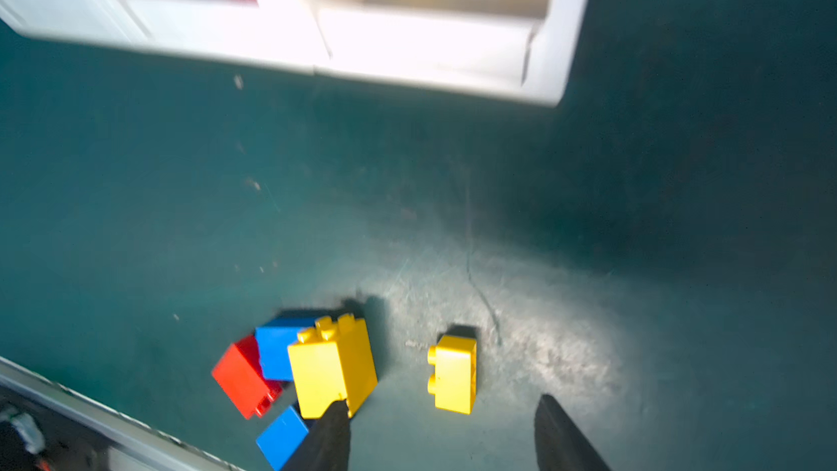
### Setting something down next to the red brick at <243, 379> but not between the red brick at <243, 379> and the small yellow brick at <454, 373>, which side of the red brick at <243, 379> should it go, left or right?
Left.

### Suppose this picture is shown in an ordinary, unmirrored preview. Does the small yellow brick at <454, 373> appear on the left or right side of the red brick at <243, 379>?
Right.

